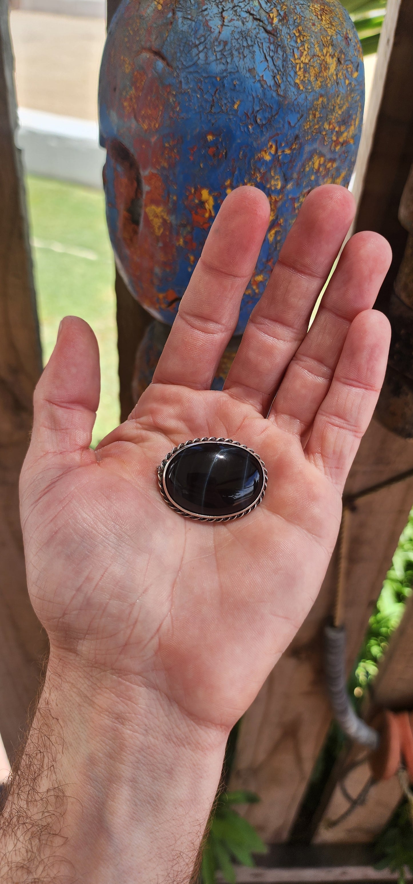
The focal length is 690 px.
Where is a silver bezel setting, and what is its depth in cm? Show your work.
Pixel: (195, 515)
Edge pixels: (157, 476), (266, 486)
Size in the image = √((266 - 157)² + (486 - 476)²) = 109 px
Physical size ≈ 4.0 cm
Distance = focal length × physical size / size in the image = 690 × 4.0 / 109 = 25.3 cm
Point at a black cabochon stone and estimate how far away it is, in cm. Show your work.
Pixel: (214, 479)
Edge pixels: (163, 478), (263, 479)
Size in the image = √((263 - 163)² + (479 - 478)²) = 100 px
Physical size ≈ 3.6 cm
Distance = focal length × physical size / size in the image = 690 × 3.6 / 100 = 24.8 cm
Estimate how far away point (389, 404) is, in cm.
26.2
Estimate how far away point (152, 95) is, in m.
0.203
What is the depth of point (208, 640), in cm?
23.5
